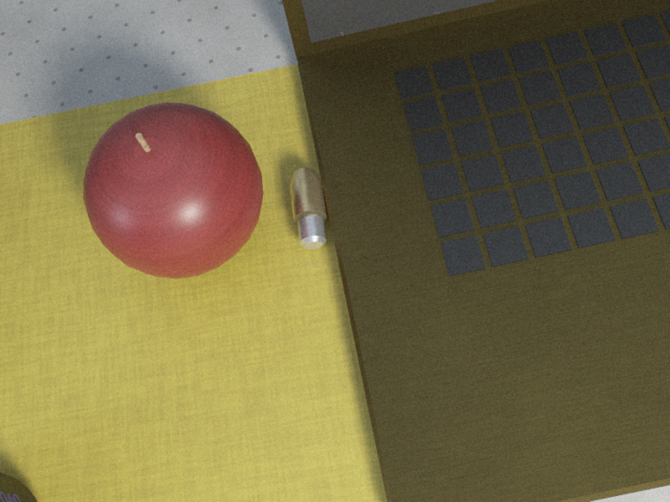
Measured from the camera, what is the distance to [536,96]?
13.93 inches

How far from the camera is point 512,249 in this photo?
0.325 metres

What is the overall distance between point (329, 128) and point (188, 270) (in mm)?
101

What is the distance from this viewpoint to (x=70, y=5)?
429mm

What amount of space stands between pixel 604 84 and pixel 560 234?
83 mm

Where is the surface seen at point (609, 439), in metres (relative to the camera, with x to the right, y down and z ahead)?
(0.107, 0.074, 0.290)

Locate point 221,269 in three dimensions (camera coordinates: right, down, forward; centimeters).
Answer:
(-5.4, 0.9, 35.1)

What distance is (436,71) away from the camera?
36.6 cm

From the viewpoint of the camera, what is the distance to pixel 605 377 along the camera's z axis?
299 millimetres

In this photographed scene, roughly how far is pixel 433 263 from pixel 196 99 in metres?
0.158

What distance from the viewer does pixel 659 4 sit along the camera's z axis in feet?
1.207

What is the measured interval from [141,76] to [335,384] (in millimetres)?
202

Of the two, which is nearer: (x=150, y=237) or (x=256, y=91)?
(x=150, y=237)

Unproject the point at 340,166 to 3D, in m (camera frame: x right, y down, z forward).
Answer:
(0.003, -0.040, 0.352)

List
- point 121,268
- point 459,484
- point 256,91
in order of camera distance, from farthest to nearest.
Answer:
point 256,91
point 121,268
point 459,484

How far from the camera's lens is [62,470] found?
32.2 centimetres

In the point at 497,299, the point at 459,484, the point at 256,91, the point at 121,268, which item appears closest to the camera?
the point at 459,484

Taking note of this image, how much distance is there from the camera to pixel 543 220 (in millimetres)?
330

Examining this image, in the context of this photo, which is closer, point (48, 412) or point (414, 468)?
point (414, 468)

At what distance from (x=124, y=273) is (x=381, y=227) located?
4.93 inches

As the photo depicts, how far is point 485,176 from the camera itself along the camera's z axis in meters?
0.340

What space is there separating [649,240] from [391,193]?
0.114m

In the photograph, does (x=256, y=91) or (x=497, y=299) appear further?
(x=256, y=91)
